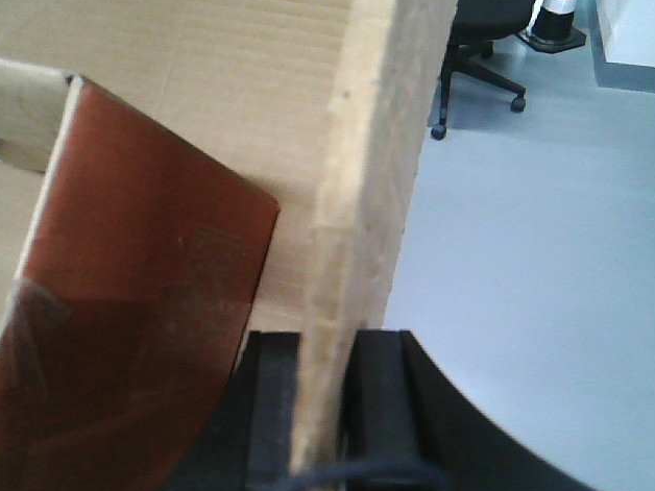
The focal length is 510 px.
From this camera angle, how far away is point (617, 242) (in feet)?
3.92

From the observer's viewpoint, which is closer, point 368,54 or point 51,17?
point 368,54

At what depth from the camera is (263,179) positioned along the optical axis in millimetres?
282

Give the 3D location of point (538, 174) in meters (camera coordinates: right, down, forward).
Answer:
(0.532, -0.179, 1.301)

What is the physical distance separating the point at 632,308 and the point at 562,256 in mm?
174

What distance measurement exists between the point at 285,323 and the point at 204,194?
0.09 m

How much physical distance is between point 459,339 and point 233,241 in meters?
0.97

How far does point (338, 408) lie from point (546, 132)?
1.43 meters

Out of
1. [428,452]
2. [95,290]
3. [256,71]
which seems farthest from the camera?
[256,71]

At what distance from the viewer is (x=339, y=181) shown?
3.38 inches

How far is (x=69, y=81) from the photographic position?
0.508 feet

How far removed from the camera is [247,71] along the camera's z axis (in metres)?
0.30

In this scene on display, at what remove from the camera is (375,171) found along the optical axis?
0.10 metres

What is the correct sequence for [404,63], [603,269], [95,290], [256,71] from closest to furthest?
[404,63] < [95,290] < [256,71] < [603,269]

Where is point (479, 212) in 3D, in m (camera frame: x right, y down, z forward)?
(0.371, -0.082, 1.262)

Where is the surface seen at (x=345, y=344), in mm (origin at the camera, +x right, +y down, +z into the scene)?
(3, 18, 92)

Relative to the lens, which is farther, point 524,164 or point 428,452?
point 524,164

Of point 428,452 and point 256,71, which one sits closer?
point 428,452

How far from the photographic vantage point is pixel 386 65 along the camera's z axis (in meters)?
0.09

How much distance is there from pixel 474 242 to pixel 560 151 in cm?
36.1

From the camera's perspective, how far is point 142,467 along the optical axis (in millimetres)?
218

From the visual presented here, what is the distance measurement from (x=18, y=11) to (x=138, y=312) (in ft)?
0.88

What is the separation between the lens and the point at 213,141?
0.959ft
